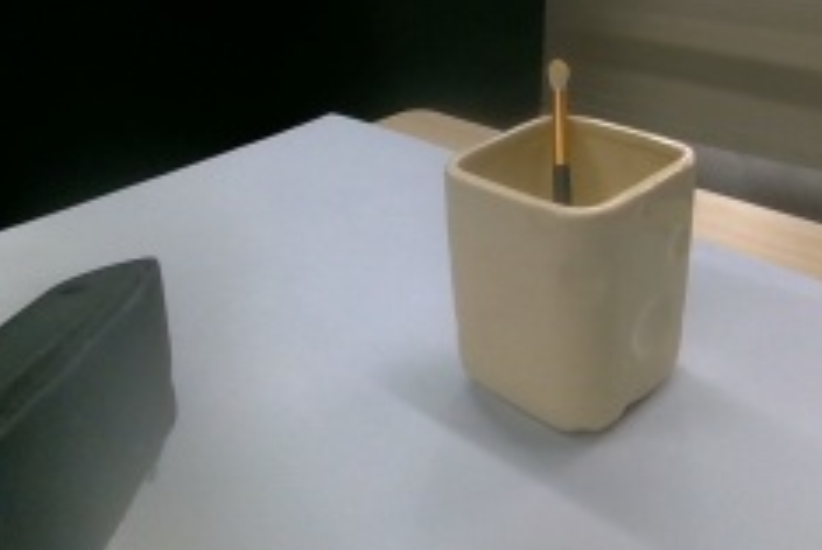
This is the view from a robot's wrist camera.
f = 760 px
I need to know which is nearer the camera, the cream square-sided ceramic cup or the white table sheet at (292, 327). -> the cream square-sided ceramic cup
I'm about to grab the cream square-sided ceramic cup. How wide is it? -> about 98 millimetres
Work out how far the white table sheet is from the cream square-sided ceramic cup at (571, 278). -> about 189 millimetres
